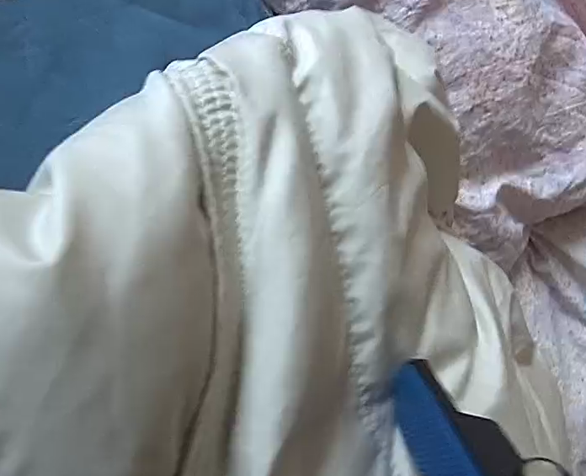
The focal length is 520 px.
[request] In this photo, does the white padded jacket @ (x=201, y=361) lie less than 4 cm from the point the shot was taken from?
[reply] No.
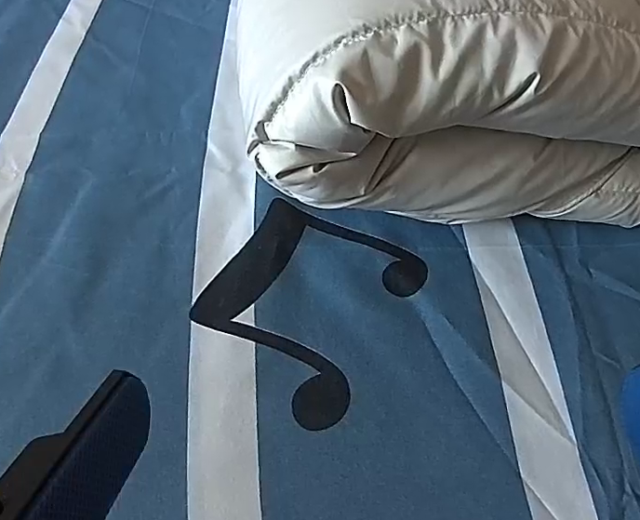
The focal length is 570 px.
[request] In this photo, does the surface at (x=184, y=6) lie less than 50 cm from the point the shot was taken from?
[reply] Yes.
